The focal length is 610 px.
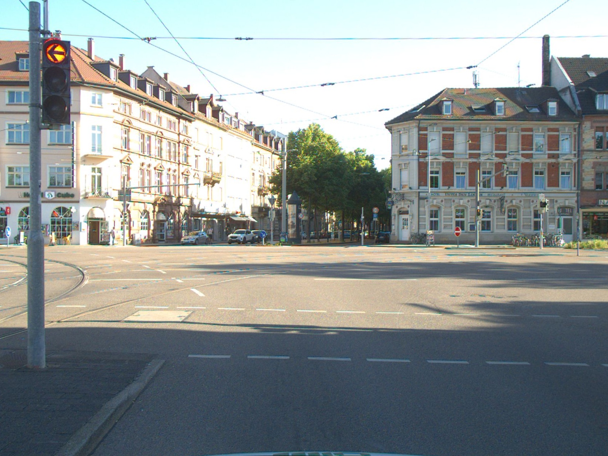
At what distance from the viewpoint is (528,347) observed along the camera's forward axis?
7.92m

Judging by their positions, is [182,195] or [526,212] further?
[182,195]

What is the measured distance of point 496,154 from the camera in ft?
192

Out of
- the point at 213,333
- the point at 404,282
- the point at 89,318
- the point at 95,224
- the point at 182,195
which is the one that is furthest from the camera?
the point at 182,195

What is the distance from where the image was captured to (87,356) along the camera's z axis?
264 inches

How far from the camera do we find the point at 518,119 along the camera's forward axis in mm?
57843

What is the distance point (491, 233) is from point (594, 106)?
1527cm

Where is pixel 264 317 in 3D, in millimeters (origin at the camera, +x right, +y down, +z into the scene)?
(-625, 1359, 9717)

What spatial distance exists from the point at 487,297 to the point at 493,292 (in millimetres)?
1198

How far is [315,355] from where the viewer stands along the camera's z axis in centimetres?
723

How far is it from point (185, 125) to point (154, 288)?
207 feet

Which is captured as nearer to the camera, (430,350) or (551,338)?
(430,350)

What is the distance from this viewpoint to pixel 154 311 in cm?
1014

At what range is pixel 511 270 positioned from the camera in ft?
66.9

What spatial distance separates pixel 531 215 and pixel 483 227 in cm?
446

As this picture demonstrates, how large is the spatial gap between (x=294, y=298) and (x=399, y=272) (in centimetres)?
764

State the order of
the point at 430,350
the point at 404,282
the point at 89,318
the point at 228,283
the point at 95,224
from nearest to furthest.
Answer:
the point at 430,350, the point at 89,318, the point at 228,283, the point at 404,282, the point at 95,224

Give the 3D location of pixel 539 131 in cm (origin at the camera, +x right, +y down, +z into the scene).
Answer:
(2235, -873, 5877)

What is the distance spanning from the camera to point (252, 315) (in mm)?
9916

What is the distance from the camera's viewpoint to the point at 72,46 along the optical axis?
6121 millimetres

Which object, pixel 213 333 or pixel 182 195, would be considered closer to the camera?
pixel 213 333

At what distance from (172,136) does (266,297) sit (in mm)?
61725

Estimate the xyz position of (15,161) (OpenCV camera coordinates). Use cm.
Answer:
(-2685, -592, 5641)
